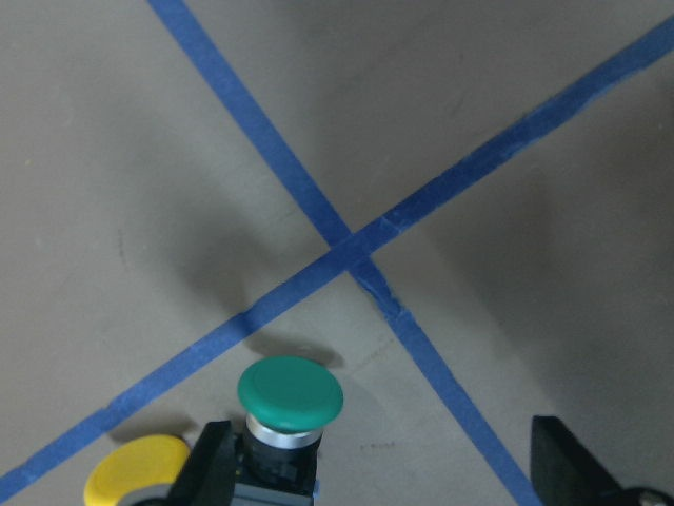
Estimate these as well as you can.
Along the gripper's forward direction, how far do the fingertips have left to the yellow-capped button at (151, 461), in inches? About 0.8in along the axis.
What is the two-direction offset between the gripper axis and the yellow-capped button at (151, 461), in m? It's 0.083m to the left and 0.022m down in the gripper's frame.
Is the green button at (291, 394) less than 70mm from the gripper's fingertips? Yes
